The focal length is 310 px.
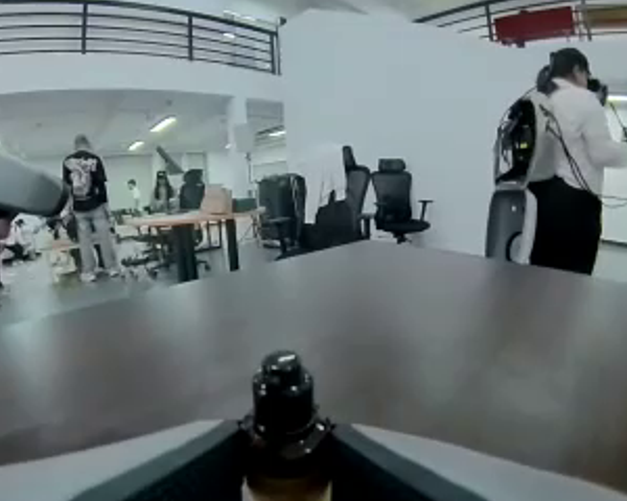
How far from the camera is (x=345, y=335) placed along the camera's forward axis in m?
0.267

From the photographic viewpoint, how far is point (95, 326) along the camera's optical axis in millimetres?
276

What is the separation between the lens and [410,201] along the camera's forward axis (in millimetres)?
3594

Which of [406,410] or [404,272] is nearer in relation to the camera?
[406,410]

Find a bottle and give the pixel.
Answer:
[287, 487]

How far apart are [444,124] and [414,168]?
0.576 metres

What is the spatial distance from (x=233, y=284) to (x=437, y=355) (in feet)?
0.887

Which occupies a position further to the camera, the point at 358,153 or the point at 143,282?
the point at 358,153

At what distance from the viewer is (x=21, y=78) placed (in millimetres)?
2513

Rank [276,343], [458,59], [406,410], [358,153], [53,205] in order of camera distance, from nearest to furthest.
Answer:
[53,205]
[406,410]
[276,343]
[458,59]
[358,153]

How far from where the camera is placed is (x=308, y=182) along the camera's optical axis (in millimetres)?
2092

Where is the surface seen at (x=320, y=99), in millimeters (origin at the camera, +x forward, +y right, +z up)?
(4187, 118, 2100)

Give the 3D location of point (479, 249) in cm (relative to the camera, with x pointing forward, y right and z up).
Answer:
(316.8, 175.7, 2.7)

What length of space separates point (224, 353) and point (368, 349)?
0.115 meters

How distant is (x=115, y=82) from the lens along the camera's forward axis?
3.220 m

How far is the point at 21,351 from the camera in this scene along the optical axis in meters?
0.217

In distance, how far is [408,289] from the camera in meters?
0.379

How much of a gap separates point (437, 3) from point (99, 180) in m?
7.858
